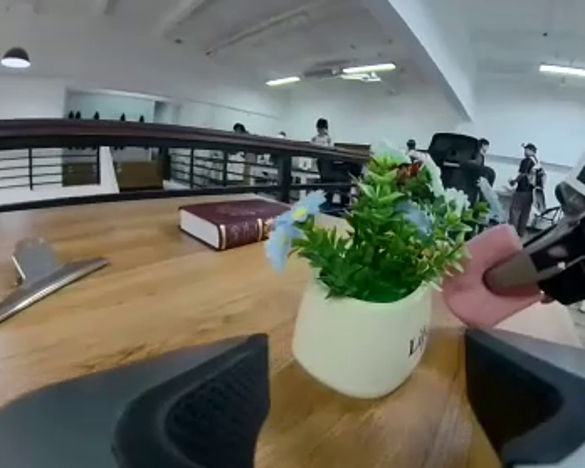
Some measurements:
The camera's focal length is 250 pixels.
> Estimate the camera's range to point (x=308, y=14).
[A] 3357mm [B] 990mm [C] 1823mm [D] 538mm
[A] 3357mm
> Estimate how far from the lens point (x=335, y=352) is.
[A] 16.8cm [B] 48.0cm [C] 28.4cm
[A] 16.8cm
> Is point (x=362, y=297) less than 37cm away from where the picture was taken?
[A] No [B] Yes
[B] Yes
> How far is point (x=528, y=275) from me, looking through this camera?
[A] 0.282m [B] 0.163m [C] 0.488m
[B] 0.163m
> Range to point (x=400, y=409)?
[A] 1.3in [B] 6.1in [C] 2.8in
[B] 6.1in
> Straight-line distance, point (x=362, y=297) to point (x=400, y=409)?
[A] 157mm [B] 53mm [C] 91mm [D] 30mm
[C] 91mm
